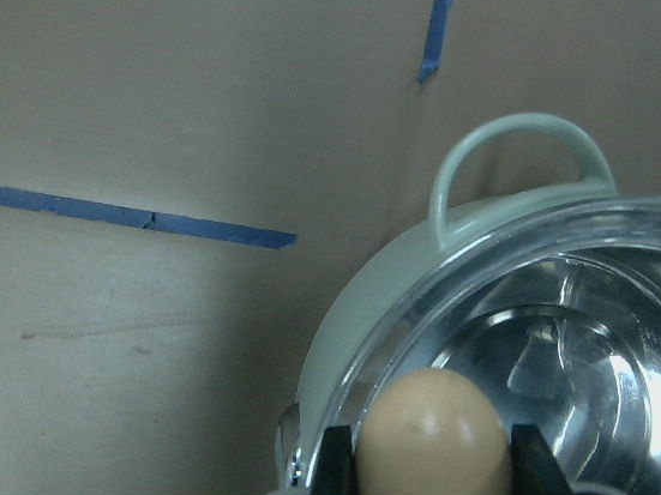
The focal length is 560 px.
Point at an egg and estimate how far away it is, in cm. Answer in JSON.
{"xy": [433, 458], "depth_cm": 13.7}
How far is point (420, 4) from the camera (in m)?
0.32
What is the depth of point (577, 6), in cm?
32.7
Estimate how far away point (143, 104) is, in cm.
30.2
